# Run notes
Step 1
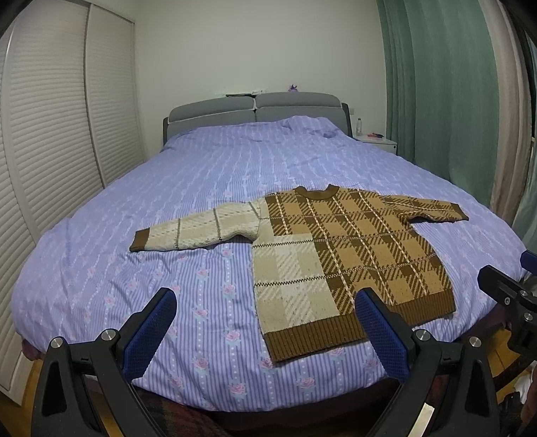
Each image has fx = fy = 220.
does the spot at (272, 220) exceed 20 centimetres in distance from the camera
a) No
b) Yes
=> b) Yes
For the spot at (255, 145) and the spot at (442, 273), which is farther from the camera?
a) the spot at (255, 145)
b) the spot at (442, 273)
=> a) the spot at (255, 145)
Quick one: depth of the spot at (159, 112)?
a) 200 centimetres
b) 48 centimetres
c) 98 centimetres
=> a) 200 centimetres
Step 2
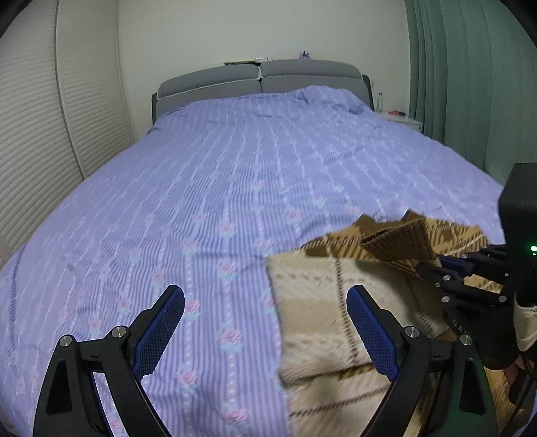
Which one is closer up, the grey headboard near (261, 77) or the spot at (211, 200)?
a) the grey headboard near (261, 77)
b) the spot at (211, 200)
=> b) the spot at (211, 200)
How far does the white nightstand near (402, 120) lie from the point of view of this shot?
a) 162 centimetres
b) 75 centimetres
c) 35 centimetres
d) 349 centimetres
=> a) 162 centimetres
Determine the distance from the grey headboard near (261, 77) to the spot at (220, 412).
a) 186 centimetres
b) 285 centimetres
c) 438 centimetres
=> a) 186 centimetres
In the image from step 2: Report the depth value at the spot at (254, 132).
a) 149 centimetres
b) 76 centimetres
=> b) 76 centimetres
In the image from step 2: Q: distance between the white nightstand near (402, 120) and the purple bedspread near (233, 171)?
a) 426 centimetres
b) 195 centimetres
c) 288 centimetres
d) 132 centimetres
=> b) 195 centimetres
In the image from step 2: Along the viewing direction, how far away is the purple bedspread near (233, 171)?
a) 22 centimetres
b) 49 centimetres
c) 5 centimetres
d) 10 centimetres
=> b) 49 centimetres
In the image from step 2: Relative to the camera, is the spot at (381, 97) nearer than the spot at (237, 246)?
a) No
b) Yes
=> a) No
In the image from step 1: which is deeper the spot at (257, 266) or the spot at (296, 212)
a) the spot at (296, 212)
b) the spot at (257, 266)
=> a) the spot at (296, 212)
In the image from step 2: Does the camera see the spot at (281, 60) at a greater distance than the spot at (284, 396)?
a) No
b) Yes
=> b) Yes
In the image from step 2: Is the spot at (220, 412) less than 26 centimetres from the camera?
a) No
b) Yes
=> b) Yes
